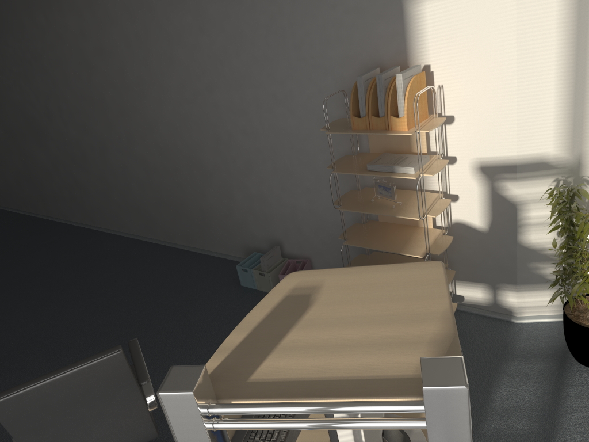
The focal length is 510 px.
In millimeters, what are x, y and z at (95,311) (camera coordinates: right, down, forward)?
(-1708, 777, 4372)

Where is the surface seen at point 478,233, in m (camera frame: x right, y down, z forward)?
(1.15, 0.08, 3.17)

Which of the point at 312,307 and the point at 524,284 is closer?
the point at 312,307

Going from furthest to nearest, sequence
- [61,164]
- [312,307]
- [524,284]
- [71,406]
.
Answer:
[61,164] → [524,284] → [71,406] → [312,307]

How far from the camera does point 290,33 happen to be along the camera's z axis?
334cm

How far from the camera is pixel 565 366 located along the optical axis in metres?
2.86

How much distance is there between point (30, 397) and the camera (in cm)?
189

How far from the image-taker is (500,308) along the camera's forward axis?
3318mm

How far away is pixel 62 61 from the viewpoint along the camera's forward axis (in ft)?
16.5

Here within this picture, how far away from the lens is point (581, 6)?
2462 mm

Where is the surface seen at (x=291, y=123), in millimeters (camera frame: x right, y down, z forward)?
(-19, -701, 3666)

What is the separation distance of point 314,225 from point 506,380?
5.74 feet

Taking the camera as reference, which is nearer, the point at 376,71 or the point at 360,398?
the point at 360,398

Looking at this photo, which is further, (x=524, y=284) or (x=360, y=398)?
(x=524, y=284)

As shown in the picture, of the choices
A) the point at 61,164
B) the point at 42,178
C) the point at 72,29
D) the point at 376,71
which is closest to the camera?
the point at 376,71

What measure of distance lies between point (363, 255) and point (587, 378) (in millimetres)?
1521

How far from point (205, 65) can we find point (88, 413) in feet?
8.88

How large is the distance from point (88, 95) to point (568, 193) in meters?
4.35

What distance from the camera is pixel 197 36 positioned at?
151 inches

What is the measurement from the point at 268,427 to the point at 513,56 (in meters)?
2.37

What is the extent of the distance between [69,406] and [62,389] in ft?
0.37

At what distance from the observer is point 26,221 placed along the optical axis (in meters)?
6.91

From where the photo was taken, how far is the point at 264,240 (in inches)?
174
